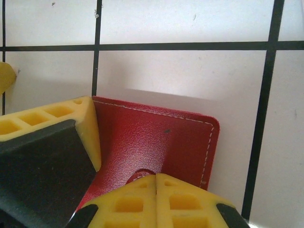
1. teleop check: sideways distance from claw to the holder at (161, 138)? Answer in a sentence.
In the left-right direction, the holder at (161, 138) is displaced from the claw by 0.003 m to the right.
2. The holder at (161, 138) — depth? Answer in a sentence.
Seen from the camera, the holder at (161, 138) lies at a depth of 0.097 m.
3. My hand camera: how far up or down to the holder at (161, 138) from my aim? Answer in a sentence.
The TCP, moving up or down in the tool frame to center on the holder at (161, 138), needs to go 0.019 m up.
